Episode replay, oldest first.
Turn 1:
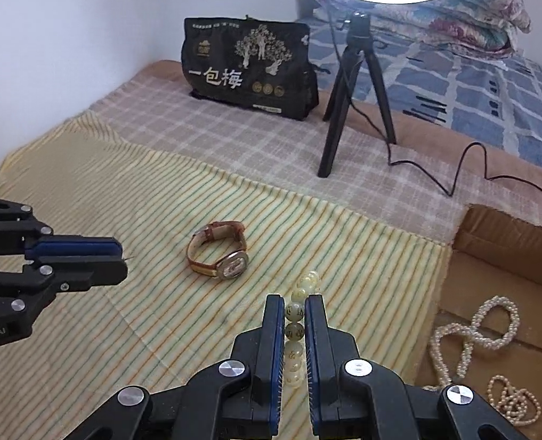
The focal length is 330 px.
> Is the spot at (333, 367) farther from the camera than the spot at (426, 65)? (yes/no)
no
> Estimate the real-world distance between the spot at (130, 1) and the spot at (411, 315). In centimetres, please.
72 centimeters
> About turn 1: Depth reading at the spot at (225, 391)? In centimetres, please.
7 centimeters
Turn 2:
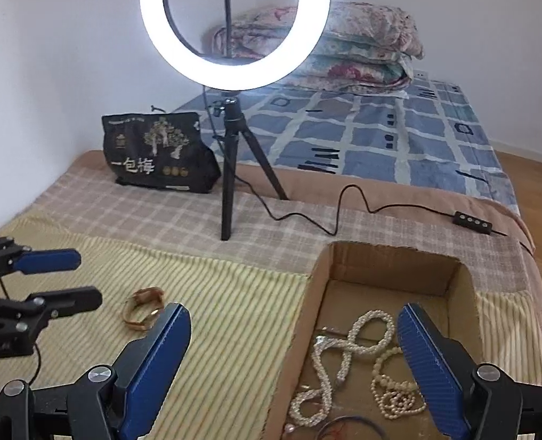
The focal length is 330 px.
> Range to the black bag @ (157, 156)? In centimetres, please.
57 centimeters
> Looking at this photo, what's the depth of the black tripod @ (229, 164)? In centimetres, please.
46 centimeters
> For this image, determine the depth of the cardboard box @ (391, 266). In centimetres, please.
36 centimeters
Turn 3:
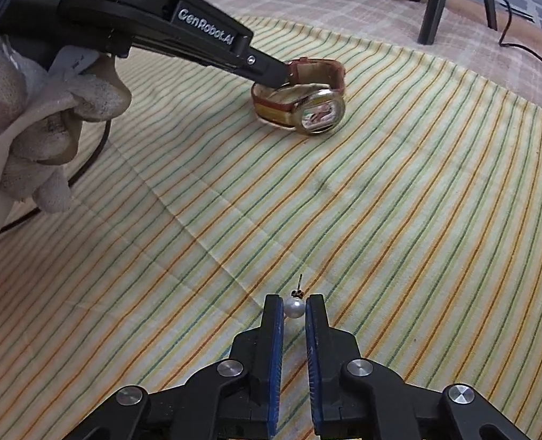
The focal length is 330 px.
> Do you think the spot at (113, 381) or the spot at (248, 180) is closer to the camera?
the spot at (113, 381)
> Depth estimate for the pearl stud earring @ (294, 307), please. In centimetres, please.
13 centimeters
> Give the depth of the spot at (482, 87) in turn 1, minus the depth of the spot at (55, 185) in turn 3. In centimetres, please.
52 centimeters
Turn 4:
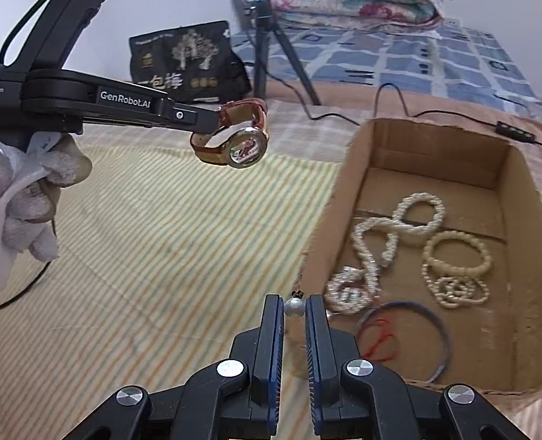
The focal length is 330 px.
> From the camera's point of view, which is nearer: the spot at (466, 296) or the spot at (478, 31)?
the spot at (466, 296)
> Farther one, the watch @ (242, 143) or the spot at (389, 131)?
the spot at (389, 131)
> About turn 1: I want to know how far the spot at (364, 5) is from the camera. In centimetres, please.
29 centimeters
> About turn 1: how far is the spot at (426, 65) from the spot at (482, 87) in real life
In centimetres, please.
16 centimeters
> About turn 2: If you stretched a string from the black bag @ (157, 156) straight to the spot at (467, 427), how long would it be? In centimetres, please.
60 centimeters
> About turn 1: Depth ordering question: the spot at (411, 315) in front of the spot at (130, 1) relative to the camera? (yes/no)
yes
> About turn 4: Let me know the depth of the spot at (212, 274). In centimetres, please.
28 centimeters
